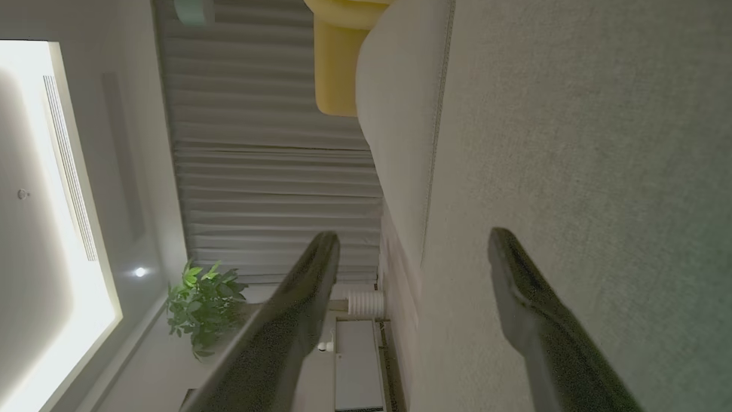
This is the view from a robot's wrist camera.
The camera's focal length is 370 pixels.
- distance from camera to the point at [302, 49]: 3.484m
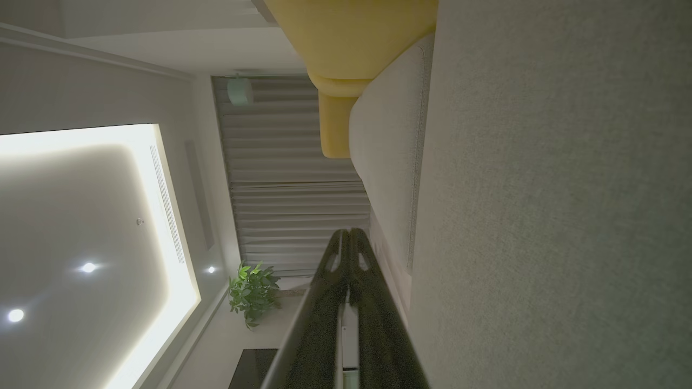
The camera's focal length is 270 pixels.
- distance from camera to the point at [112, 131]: 2.203m
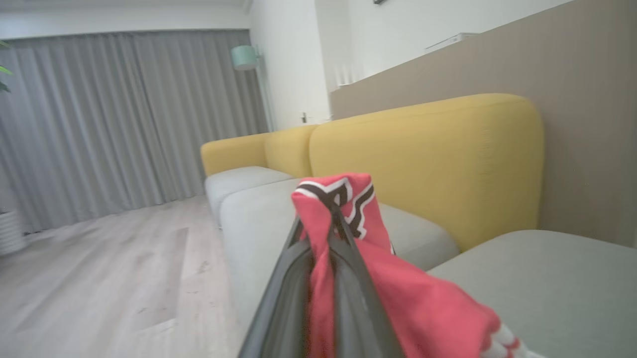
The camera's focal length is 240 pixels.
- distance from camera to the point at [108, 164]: 2.810m
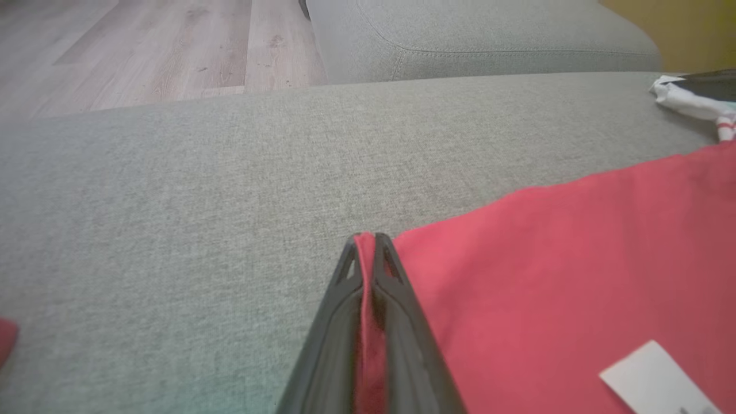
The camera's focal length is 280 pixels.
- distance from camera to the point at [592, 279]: 0.105m
